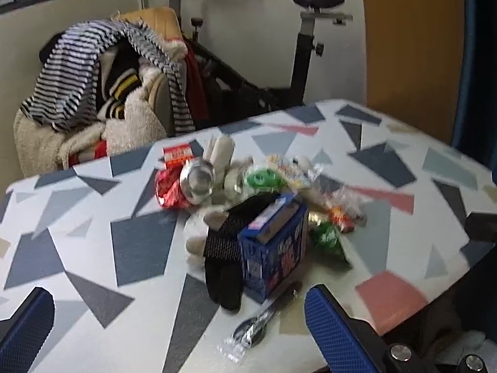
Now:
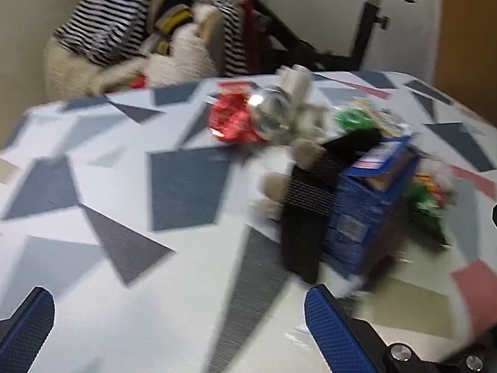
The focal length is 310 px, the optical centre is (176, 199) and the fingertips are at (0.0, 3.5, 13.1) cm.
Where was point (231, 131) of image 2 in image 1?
[171, 200]
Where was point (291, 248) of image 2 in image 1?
[213, 288]
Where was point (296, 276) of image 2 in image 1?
[221, 306]
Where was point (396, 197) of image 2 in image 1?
[280, 243]
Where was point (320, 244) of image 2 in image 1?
[240, 281]
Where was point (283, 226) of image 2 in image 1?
[206, 273]
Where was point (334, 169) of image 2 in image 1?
[238, 228]
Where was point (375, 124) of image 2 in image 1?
[279, 180]
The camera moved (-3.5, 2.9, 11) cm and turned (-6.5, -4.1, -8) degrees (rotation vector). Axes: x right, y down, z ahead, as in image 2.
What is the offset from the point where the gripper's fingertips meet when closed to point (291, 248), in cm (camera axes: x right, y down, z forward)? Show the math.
Match in image 1: (213, 288)
Lens distortion: small
Corrected for the turn = (213, 288) rotated by (6.5, 4.1, 8) degrees = (224, 257)
Shift in x = 224 − 291 = -67 px
Pixels from centre = 224 − 176 = 48 px
Depth = (focal length × move right − pixels from centre × move ahead) / shift = (310 × (-3.5) − 48 × 11) / (-67) = (-1085 − 528) / (-67) = -1613 / (-67) = 24.1 cm
Right of the camera ≈ 9.4 cm
Down from the camera ≈ 4.1 cm
From the fingertips = (right, down, depth) − fingertips = (9.4, 4.1, 24.1) − (0.0, 3.5, 13.1) = (9.4, 0.6, 11.0) cm
Is that point where the fingertips would close? no
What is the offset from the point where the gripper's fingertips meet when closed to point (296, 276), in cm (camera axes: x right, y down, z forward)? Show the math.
Match in image 1: (221, 306)
Lens distortion: too large to triangulate
Estimated depth ≈ 23.1 cm
Right of the camera ≈ 9.7 cm
Down from the camera ≈ 6.2 cm
From the fingertips = (right, down, depth) − fingertips = (9.7, 6.2, 23.1) − (0.0, 3.5, 13.1) = (9.7, 2.7, 10.0) cm
Is that point where the fingertips would close? no
